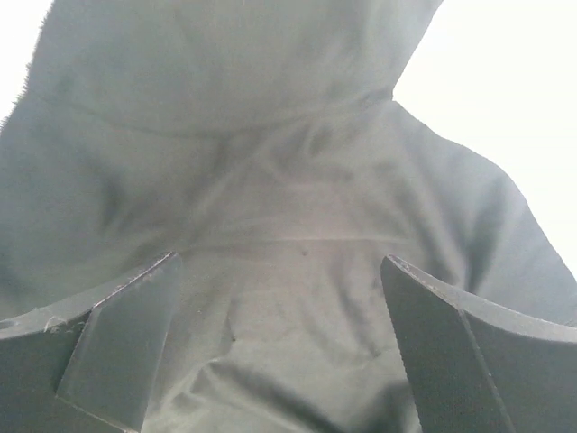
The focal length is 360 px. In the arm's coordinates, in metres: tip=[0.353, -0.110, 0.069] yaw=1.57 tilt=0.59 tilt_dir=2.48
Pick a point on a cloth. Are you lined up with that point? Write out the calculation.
Cloth: pixel (231, 134)
Spot straight below the gripper: (242, 215)
Gap right in the picture ~ -0.004 m
Gap up in the picture ~ 0.044 m
Picture right, in the arm's axes = (cos(yaw), sin(yaw)) = (cos(1.57), sin(1.57)) = (0.001, 1.000)
Picture up, in the arm's axes = (-sin(yaw), cos(yaw)) = (-1.000, 0.001)
Move = gap right * picture right + gap up * picture up = -0.004 * (0.001, 1.000) + 0.044 * (-1.000, 0.001) = (-0.044, -0.004) m
Target = tip + move = (0.353, -0.110) + (-0.044, -0.004) = (0.309, -0.114) m
Length of the move = sqrt((-0.044)**2 + (-0.004)**2) = 0.044 m
Lined up (within 0.02 m)? 0.044 >= 0.02, so no
